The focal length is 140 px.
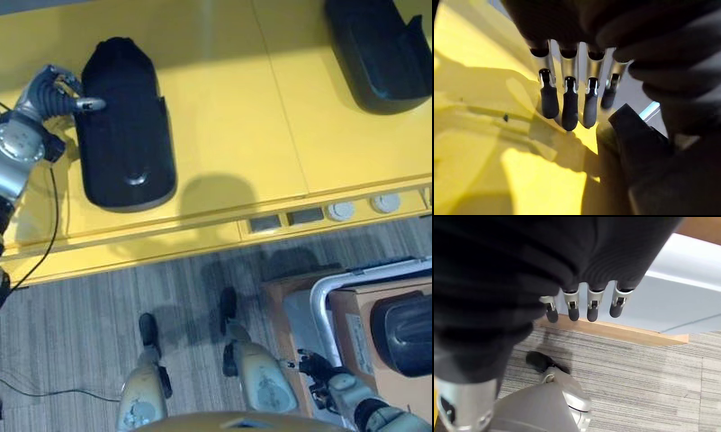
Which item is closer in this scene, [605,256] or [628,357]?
[605,256]

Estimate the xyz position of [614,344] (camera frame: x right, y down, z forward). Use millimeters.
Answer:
(192, 59, 620)

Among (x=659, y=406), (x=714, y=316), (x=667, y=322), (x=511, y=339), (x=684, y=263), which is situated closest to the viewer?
(x=511, y=339)

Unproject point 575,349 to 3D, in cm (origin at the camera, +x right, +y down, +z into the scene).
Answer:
(1.8, 7.7, 62.1)

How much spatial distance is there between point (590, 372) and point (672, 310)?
432mm

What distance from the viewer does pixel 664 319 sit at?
0.29 meters

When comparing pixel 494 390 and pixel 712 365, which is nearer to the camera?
pixel 494 390

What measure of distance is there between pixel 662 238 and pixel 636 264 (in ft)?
0.06

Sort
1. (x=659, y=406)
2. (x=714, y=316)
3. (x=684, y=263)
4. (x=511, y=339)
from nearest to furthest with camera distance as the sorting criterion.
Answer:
(x=511, y=339) < (x=684, y=263) < (x=714, y=316) < (x=659, y=406)

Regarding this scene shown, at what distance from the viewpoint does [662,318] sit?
289mm

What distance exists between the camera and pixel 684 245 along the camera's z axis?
141mm

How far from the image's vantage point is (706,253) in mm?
140

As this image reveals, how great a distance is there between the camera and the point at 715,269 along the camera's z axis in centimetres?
14.3

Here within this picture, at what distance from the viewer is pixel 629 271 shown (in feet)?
0.29

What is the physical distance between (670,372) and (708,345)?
8.14 inches

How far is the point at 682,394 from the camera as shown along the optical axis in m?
0.59

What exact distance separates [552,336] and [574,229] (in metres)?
0.59

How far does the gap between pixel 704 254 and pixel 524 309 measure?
0.605 feet

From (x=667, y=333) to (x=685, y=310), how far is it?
19.1cm

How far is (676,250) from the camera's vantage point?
14.3 cm

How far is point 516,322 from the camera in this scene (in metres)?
0.07

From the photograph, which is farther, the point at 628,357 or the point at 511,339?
the point at 628,357

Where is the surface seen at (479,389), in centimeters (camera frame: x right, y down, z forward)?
(-4.6, 2.9, 7.1)
